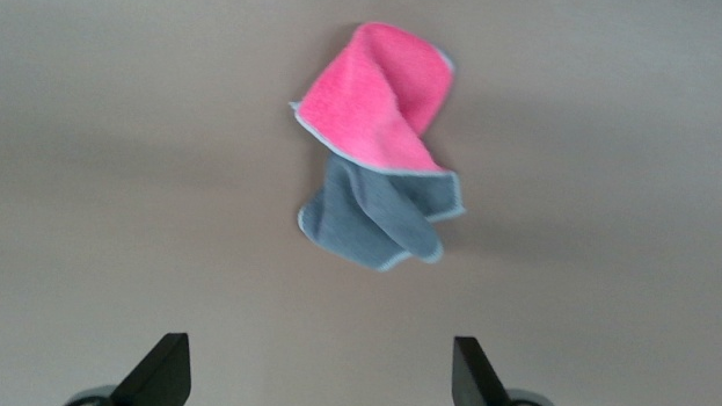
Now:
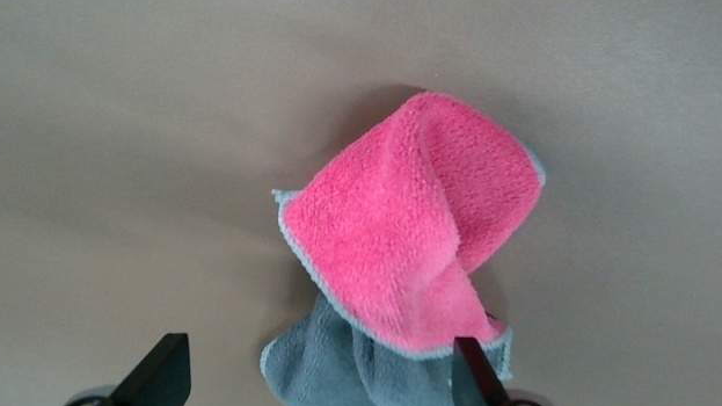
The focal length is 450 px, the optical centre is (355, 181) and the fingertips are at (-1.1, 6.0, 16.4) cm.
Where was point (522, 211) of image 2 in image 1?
[441, 88]
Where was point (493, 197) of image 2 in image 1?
[421, 81]
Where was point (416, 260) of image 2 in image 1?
[373, 109]
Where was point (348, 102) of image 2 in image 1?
[325, 40]
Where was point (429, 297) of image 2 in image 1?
[387, 138]
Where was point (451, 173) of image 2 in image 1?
[392, 68]
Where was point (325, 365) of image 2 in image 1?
[338, 207]
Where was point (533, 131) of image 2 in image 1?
[441, 38]
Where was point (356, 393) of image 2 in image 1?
[361, 229]
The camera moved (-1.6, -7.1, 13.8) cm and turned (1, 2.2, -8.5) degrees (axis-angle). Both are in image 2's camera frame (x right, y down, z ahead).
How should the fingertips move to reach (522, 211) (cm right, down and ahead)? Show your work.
Match in image 1: (441, 88)
Lens distortion: small
Corrected for the turn = (441, 88) rotated by (-1, -2.2, 8.5) degrees = (435, 109)
Parallax in y = 109 - 211 = -102 px
Pixels from centre = 109 - 181 = -72 px
Depth = (focal length · move down - pixels from centre · move ahead) / parallax = (450 · (-7.1) - (-72) · 13.8) / (-102) = (-3195 - (-993.6)) / (-102) = -2201.4 / (-102) = 21.6 cm
Right of the camera = (x - centre x) · depth / focal length = (522 - 355) · 21.6 / 450 = 8.0 cm
Down from the camera = (y - centre y) · depth / focal length = (211 - 181) · 21.6 / 450 = 1.4 cm
From the fingertips = (right, down, depth) - fingertips = (8.0, 1.4, 21.6) - (-1.1, 6.0, 16.4) = (9.1, -4.6, 5.2) cm
Is that point where the fingertips would close? no
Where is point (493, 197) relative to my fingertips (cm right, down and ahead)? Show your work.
Match in image 1: (421, 81)
Lens distortion: small
Corrected for the turn = (421, 81) rotated by (-1, -2.2, 8.5) degrees = (417, 99)
Parallax in y = 99 - 197 = -98 px
Pixels from centre = 99 - 181 = -82 px
Depth = (focal length · move down - pixels from centre · move ahead) / parallax = (450 · (-7.1) - (-82) · 13.8) / (-98) = (-3195 - (-1131.6)) / (-98) = -2063.4 / (-98) = 21.1 cm
Right of the camera = (x - centre x) · depth / focal length = (493 - 355) · 21.1 / 450 = 6.5 cm
Down from the camera = (y - centre y) · depth / focal length = (197 - 181) · 21.1 / 450 = 0.8 cm
From the fingertips = (right, down, depth) - fingertips = (6.5, 0.8, 21.1) - (-1.1, 6.0, 16.4) = (7.6, -5.2, 4.7) cm
Is that point where the fingertips would close? no
